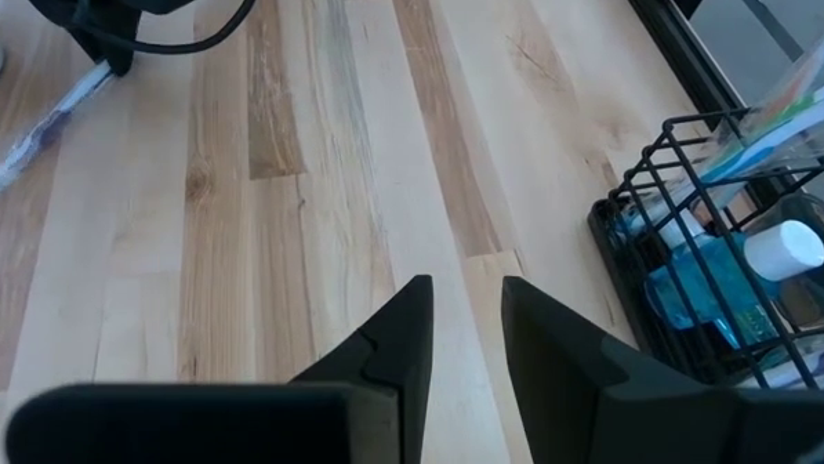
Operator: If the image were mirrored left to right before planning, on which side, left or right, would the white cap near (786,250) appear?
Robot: Left
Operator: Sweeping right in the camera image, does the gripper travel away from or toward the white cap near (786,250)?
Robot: Toward
